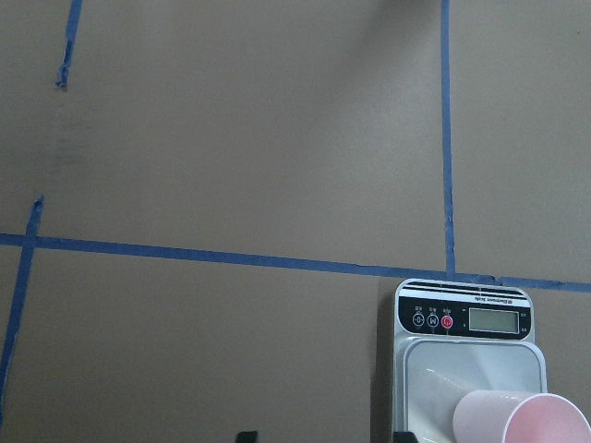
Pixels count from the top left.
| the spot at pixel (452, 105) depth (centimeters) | 48 |
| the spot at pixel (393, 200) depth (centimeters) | 45 |
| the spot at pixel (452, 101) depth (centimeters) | 49 |
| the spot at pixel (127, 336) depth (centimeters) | 38 |
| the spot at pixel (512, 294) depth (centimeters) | 43 |
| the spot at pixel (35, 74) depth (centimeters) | 41 |
